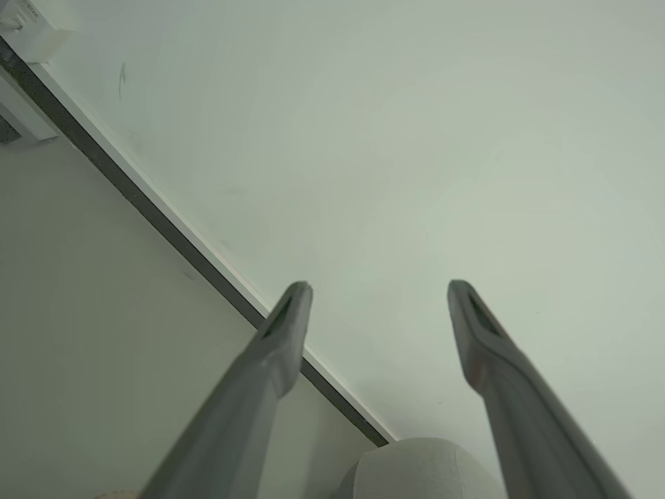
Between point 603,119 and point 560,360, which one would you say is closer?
point 603,119

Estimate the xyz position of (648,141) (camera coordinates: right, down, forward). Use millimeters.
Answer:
(575, -202, 544)

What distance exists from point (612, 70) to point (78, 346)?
3.142 ft

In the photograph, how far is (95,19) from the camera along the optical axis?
60.4 cm

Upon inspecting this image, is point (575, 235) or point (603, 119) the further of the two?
point (575, 235)

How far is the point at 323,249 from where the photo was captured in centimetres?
73.4

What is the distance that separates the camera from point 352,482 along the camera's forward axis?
2.219 ft

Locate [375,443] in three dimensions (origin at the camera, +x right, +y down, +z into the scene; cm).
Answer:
(12.9, 58.5, 97.2)

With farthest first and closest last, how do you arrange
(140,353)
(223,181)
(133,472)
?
(223,181) > (140,353) > (133,472)

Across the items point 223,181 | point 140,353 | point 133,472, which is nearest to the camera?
point 133,472

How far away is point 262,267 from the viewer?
774 millimetres

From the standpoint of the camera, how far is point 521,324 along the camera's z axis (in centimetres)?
74.6

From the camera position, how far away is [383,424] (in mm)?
955

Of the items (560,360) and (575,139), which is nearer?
(575,139)

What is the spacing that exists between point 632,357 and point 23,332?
1.212 m

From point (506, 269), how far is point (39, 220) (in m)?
0.857

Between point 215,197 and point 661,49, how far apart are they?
84.0cm

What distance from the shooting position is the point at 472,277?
71.2 cm

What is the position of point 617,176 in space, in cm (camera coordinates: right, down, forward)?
(54.2, -14.2, 57.9)

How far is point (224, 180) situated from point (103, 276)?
0.888 ft

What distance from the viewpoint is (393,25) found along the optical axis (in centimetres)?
54.4

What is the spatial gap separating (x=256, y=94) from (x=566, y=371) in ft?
3.133

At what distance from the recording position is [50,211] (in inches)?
23.42
